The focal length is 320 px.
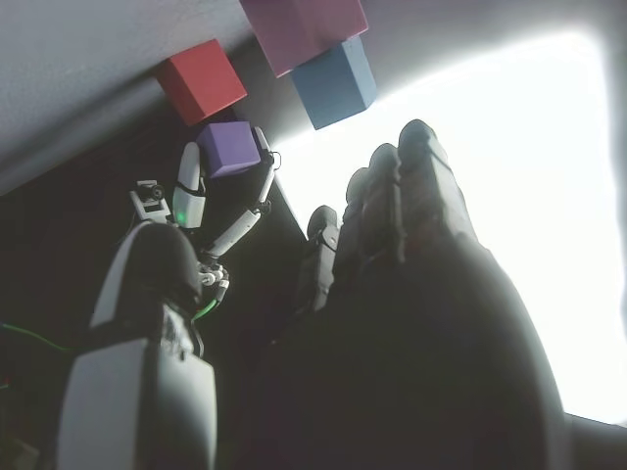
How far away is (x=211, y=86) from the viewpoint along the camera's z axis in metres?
0.34

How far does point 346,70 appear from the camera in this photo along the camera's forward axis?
0.798 feet

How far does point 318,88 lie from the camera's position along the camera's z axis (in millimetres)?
258
